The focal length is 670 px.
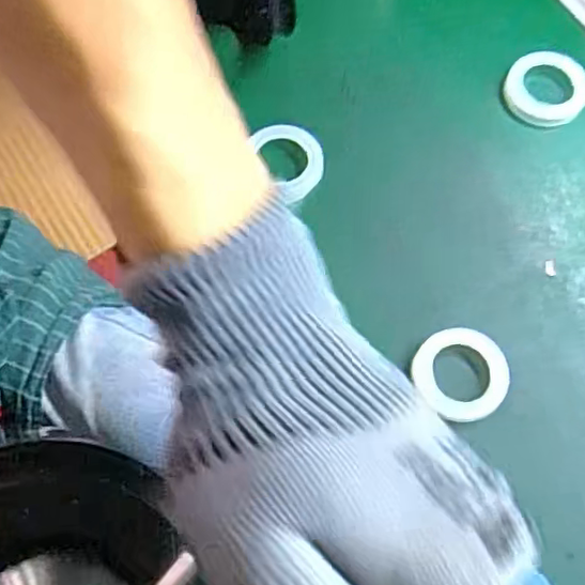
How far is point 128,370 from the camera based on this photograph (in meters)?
0.340

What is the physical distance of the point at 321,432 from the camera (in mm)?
157

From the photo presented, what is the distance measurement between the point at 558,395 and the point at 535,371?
20 mm

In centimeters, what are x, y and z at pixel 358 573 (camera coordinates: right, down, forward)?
(1.4, 6.0, 14.1)

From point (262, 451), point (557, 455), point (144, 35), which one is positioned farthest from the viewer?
point (557, 455)

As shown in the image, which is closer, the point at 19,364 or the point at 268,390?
the point at 268,390

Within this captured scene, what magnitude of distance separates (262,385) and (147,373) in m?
0.188

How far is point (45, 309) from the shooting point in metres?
0.364

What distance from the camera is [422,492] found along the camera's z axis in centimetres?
15.4

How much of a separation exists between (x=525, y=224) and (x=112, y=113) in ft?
1.194

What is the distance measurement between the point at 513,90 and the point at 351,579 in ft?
1.433

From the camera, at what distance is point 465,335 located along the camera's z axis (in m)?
0.427

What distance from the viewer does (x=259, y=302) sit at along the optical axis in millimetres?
170

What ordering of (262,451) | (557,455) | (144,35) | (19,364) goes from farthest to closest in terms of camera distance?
(557,455) > (19,364) > (144,35) > (262,451)

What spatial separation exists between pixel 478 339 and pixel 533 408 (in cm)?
5.6

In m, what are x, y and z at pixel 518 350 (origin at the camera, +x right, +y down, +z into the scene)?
(0.148, 0.038, 0.440)

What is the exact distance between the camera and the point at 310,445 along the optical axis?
15.4 cm

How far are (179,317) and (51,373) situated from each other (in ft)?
0.643

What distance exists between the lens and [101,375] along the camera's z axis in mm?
337

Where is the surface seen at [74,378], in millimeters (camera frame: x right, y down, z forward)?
(-109, 43, 337)

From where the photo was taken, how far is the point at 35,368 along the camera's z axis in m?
0.339

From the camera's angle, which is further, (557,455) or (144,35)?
(557,455)
